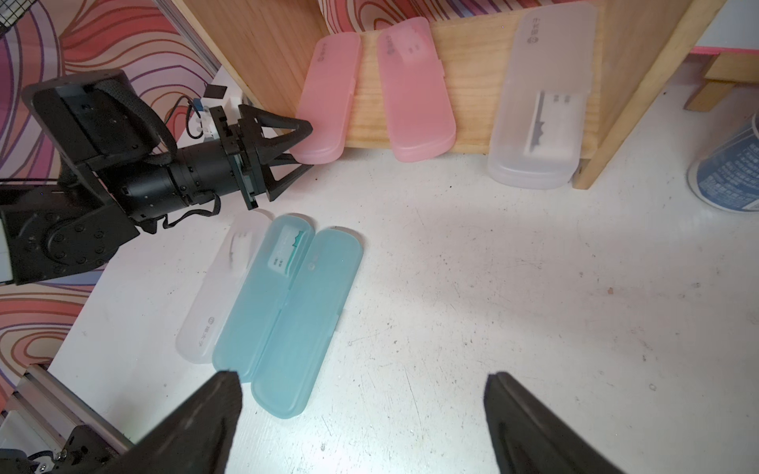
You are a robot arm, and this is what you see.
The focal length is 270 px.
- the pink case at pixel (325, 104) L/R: Left.
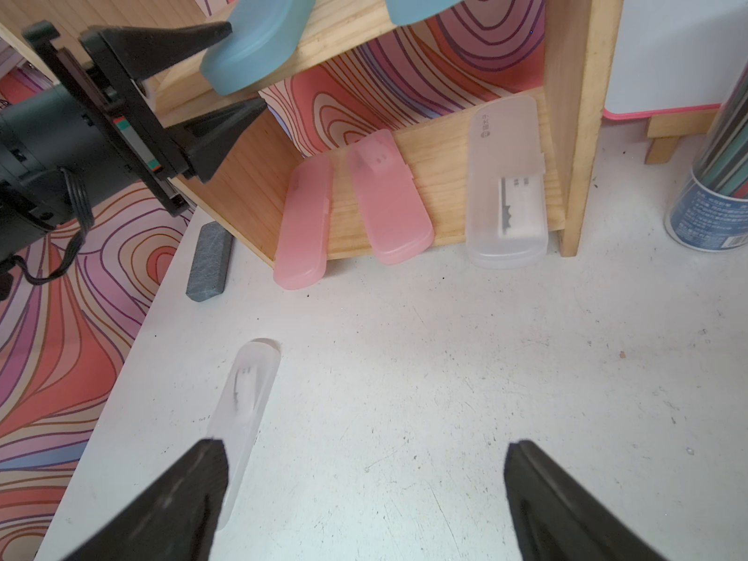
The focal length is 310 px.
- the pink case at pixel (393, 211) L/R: Right.
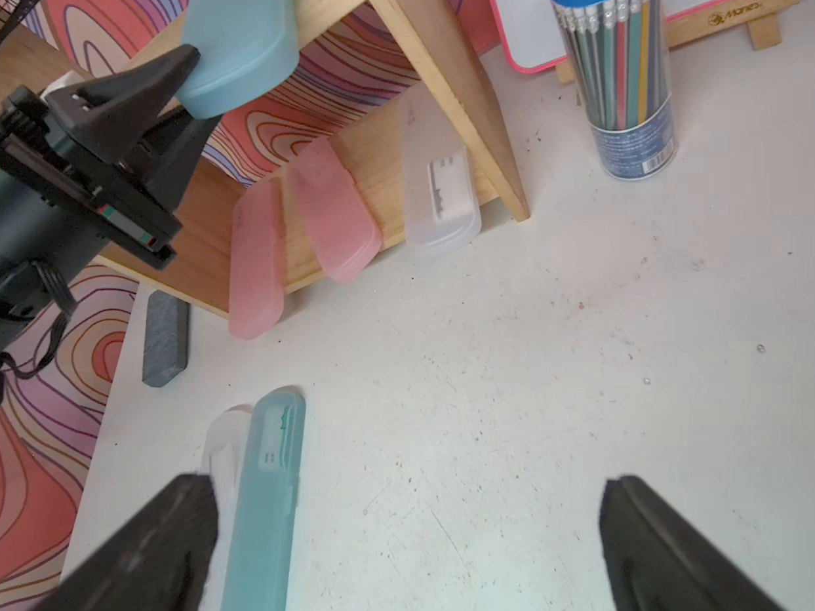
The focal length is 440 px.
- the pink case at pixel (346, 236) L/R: Left.
